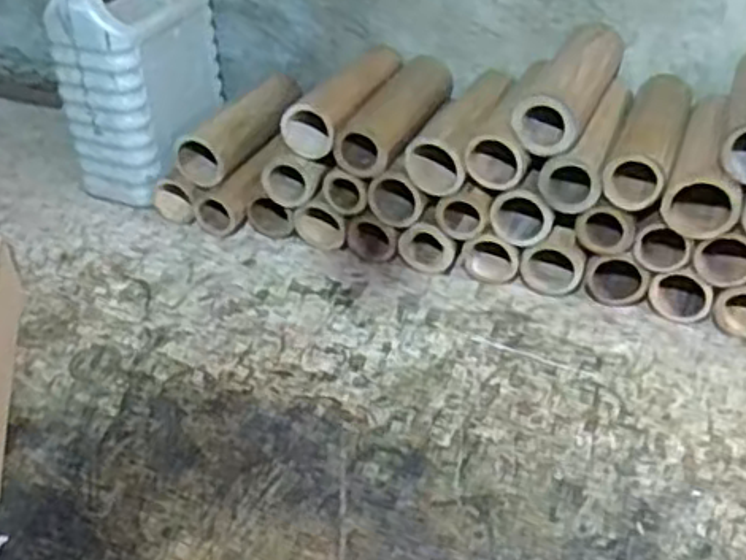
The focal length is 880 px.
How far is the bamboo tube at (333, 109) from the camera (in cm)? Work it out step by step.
Opposite edges: (382, 45), (295, 154)
Physical size ≈ 14.1 cm
Size in the image = √((382 - 295)² + (154 - 45)²) = 139 px
Distance = focal length · physical size / size in the image = 880 · 14.1 / 139 = 89.3 cm
